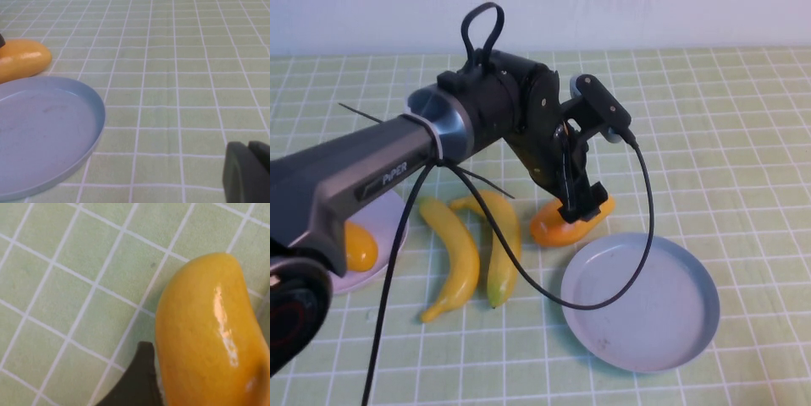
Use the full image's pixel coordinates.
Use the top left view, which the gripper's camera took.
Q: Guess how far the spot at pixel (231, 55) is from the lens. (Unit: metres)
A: Approximately 0.48 m
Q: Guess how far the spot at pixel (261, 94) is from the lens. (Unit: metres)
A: Approximately 0.39 m
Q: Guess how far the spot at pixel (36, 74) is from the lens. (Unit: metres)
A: Approximately 0.46 m
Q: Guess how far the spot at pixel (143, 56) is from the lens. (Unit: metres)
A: Approximately 0.49 m
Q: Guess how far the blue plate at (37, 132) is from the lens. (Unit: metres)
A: Approximately 0.34 m
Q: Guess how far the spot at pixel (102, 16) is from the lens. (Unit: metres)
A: Approximately 0.65 m
